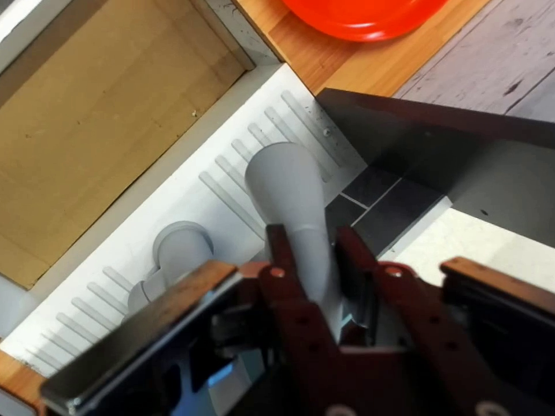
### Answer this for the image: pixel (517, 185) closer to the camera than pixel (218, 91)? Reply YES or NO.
YES

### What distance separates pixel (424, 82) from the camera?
about 325 mm

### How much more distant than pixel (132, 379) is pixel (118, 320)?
about 267 mm

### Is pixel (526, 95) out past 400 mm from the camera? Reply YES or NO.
NO

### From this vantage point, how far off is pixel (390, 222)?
about 292 mm

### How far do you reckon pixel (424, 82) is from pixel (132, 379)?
about 307 mm

